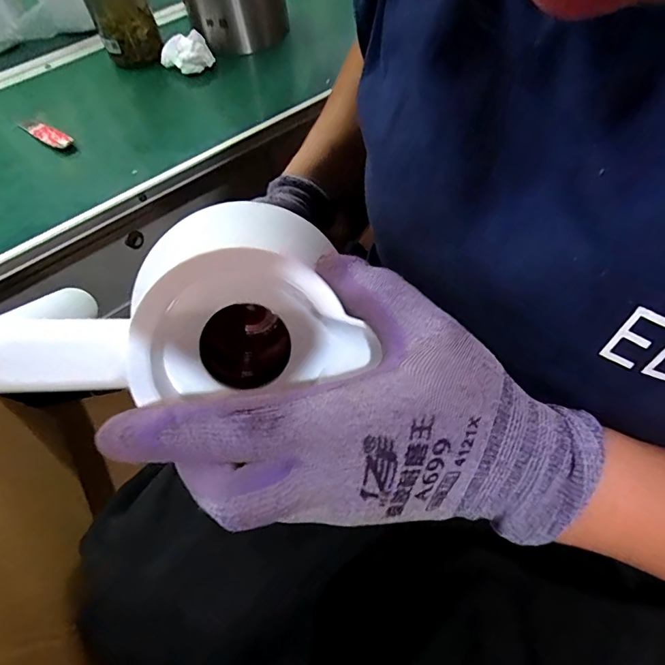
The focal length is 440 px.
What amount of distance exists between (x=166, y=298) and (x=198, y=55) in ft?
1.698

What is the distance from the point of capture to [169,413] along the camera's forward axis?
0.140 meters

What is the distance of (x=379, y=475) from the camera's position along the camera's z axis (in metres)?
0.159

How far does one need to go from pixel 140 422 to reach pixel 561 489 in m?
0.156

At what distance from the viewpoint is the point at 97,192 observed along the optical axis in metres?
0.677

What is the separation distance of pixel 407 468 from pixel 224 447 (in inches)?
2.59

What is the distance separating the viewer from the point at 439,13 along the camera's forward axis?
193 millimetres

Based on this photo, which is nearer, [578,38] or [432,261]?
[578,38]

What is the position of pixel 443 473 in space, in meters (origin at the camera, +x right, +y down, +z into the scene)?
(0.041, 0.053, 0.163)

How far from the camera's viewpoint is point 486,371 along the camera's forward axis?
0.168 metres

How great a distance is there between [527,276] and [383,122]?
0.125 metres

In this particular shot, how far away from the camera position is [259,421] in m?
0.144

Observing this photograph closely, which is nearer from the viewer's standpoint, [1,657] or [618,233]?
[618,233]

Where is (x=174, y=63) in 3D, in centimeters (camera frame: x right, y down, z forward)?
(-20.4, -34.6, 56.2)

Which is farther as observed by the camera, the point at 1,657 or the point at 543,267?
the point at 1,657

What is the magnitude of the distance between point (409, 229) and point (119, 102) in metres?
0.661

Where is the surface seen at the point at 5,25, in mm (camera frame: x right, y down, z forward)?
(-511, -480, 682)

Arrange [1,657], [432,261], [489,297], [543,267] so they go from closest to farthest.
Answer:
[543,267] < [489,297] < [432,261] < [1,657]

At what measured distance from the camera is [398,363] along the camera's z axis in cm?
16.8

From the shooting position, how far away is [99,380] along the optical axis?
0.174m

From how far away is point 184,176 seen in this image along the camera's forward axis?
459mm

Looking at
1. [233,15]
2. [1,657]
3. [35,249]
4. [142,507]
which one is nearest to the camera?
[1,657]

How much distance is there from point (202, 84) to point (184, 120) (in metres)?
0.051
